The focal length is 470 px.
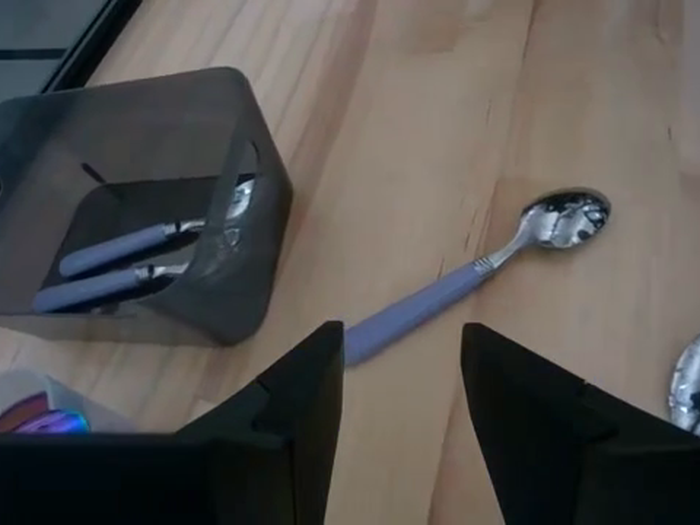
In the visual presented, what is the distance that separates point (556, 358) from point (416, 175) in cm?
13.5

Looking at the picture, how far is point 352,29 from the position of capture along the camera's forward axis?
376 millimetres

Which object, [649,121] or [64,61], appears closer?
[649,121]

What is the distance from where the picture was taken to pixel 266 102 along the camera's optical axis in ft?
1.194

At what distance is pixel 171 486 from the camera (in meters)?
0.035

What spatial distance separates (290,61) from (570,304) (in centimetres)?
28.1

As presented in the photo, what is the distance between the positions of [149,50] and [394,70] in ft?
0.822

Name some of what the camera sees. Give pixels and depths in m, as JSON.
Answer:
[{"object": "grey tray", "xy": [117, 162], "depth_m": 0.343}, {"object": "lavender handle", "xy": [480, 270], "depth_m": 0.242}]

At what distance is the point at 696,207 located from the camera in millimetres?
233

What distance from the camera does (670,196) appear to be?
0.240 meters

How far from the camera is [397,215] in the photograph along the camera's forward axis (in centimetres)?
28.2

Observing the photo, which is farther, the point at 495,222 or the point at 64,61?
the point at 64,61

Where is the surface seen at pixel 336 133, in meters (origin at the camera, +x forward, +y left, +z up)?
(0.327, 0.009, 0.089)

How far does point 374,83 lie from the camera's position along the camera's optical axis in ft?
1.116

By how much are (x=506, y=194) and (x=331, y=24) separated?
0.223 m

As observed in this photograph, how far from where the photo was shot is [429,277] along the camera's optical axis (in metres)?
0.257

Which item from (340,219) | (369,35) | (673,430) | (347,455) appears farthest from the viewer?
(369,35)

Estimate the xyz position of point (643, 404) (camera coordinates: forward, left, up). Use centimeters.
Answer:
(20.0, -12.9, -6.2)
